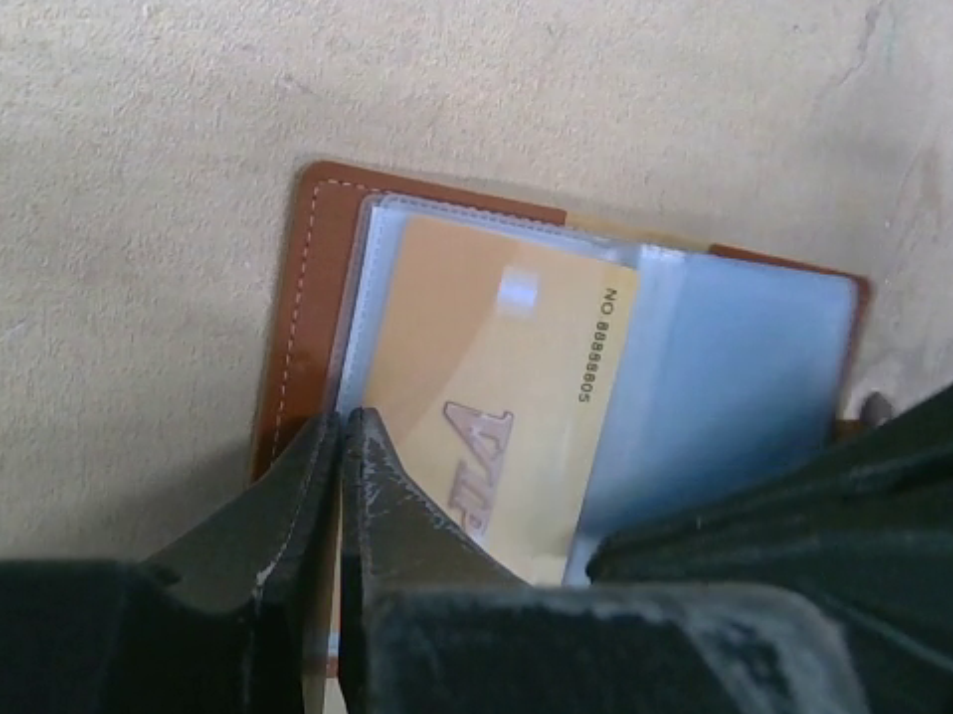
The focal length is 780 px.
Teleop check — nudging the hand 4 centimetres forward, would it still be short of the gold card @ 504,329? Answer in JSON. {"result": false}
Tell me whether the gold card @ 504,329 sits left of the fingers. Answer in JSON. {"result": false}
